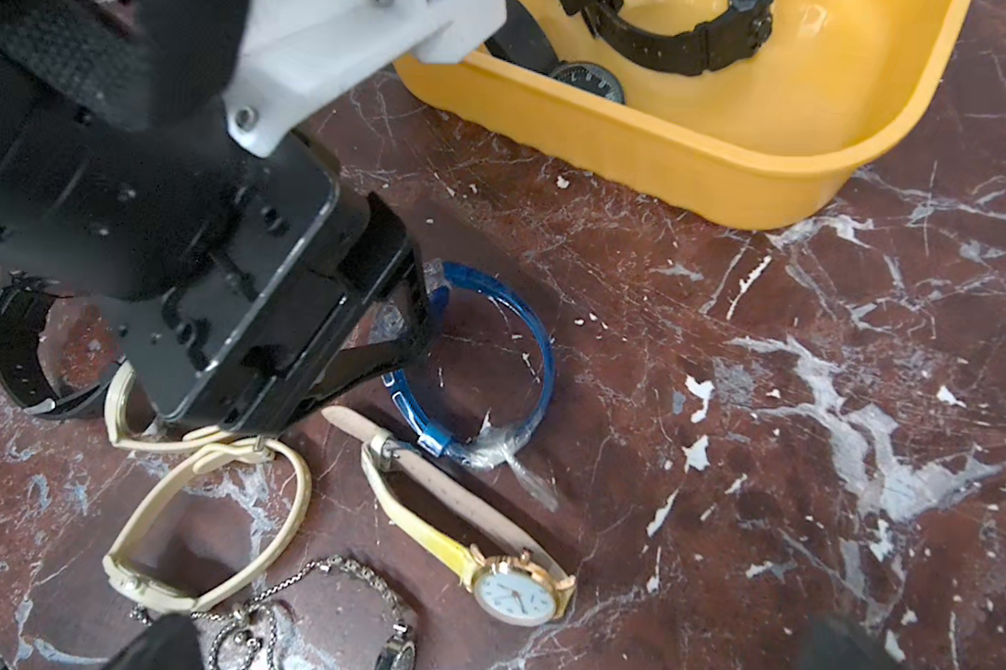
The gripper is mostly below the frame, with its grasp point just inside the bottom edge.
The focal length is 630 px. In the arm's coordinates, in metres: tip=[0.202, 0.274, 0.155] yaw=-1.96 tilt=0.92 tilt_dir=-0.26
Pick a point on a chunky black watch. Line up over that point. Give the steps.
Chunky black watch: pixel (19, 307)
Going straight down, the gripper lands at: (565, 624)
Error right in the image ≈ -0.238 m
Error up in the image ≈ 0.116 m
Image right, in the arm's axes = (cos(yaw), sin(yaw)) = (cos(-1.96), sin(-1.96)) = (-0.379, -0.925)
Image up, in the arm's axes = (-sin(yaw), cos(yaw)) = (0.925, -0.379)
Move = error right × image right + error up × image up = -0.238 × (-0.379, -0.925) + 0.116 × (0.925, -0.379) = (0.198, 0.176) m
Goal = tip + move = (0.202, 0.274) + (0.198, 0.176) = (0.400, 0.450) m
Distance to move = √(0.198² + 0.176²) = 0.265 m
Lined up already (within 0.02 m)? 0.265 ≥ 0.02, so no
